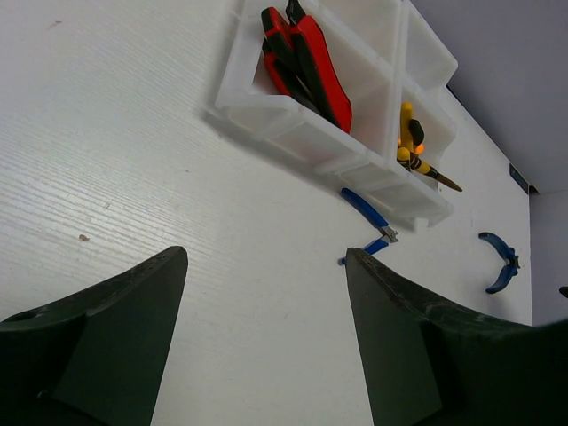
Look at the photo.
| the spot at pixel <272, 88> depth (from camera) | 38.7 centimetres |
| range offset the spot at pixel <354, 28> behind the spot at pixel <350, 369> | 7.9 centimetres |
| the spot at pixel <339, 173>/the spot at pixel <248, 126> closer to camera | the spot at pixel <248, 126> |
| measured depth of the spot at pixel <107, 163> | 27.4 centimetres |
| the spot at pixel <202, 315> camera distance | 30.1 centimetres |
